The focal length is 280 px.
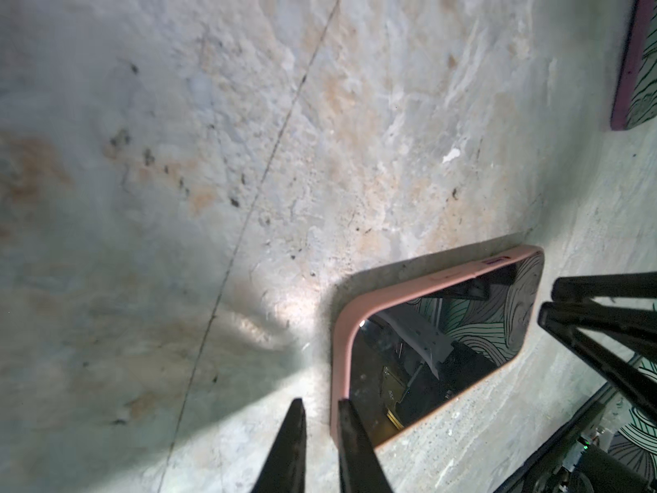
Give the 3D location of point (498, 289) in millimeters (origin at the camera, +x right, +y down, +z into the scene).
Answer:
(90, 21, 149)

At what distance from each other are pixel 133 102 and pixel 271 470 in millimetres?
85

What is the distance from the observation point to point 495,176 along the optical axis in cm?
14.4

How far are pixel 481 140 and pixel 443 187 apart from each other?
0.096ft

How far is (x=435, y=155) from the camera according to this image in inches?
4.62

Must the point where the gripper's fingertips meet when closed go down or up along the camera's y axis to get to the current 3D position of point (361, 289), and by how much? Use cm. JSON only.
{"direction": "up", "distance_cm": 3.7}

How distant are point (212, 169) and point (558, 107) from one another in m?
0.187

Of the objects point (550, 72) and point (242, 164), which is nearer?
point (242, 164)

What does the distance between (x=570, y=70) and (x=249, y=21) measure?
17.7cm

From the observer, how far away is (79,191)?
2.38 inches

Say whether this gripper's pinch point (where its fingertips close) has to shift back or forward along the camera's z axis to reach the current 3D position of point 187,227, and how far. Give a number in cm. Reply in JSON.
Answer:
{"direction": "back", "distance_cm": 1.9}

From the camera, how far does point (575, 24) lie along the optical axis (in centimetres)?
14.9

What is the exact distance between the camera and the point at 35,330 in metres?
0.061

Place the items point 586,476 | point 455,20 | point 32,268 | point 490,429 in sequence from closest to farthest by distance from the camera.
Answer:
point 32,268
point 455,20
point 490,429
point 586,476

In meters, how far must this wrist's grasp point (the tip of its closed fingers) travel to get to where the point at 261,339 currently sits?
0.030

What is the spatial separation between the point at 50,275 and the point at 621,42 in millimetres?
297

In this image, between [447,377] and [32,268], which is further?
[447,377]

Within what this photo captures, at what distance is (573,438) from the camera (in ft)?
1.114

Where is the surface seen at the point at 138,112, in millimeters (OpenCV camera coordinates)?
(-44, -29, 63)

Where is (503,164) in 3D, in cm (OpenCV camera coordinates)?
(8.9, -3.9, 14.5)

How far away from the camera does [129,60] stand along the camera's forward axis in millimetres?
60

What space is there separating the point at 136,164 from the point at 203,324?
0.146 ft

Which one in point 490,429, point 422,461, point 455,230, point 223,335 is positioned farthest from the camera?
point 490,429

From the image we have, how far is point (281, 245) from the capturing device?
9.0 cm

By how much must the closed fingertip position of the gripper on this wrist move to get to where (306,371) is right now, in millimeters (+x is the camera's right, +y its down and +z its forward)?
(-5, -7, 15)

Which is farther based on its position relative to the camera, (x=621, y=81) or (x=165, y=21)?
(x=621, y=81)

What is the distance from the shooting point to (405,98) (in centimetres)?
10.2
